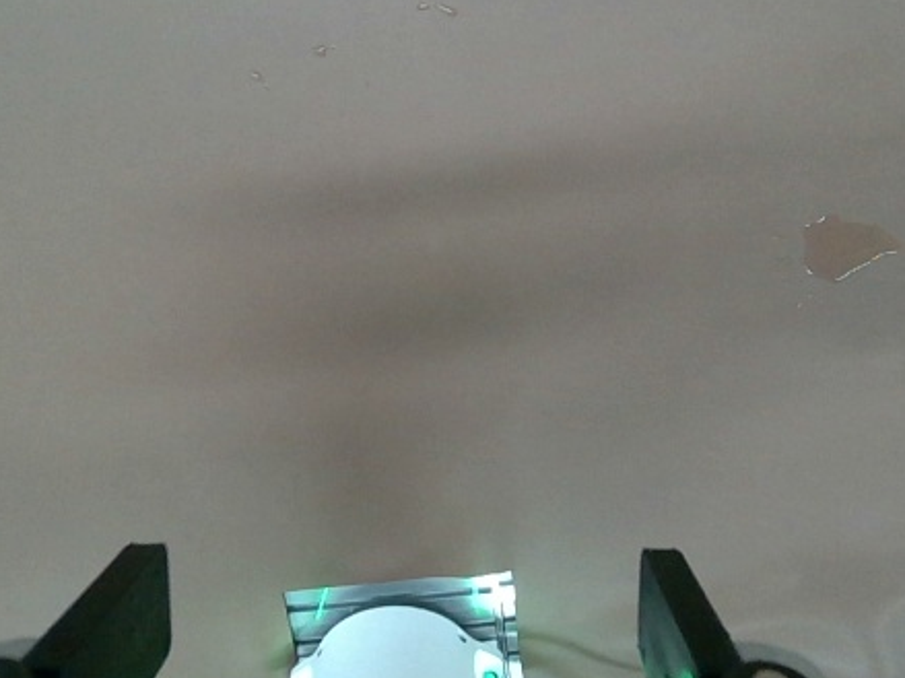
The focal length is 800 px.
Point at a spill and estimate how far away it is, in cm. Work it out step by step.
Position in the image: (838, 246)
Opposite edges: (804, 263), (875, 226)
Size in the image = sqrt((875 - 804)^2 + (263 - 226)^2) = 80 px
Actual size ≈ 5.7 cm
Distance = focal length * actual size / size in the image = 800 * 5.7 / 80 = 57.0 cm
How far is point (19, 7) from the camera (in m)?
0.507
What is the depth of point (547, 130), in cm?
54.5
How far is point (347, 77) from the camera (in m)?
0.529
